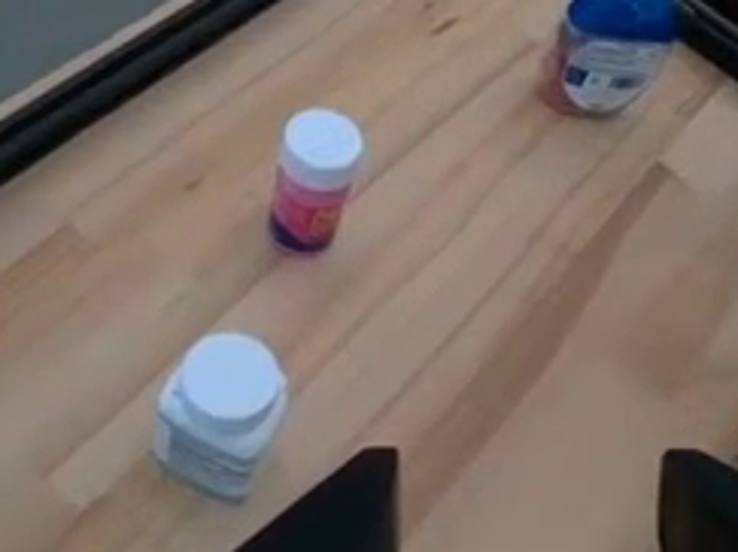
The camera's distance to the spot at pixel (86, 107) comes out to 554 mm.
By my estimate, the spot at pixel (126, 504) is 447 mm from the camera.
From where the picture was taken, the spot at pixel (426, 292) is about 544 mm away.
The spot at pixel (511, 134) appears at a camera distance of 624 mm.
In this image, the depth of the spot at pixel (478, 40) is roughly 666 mm.
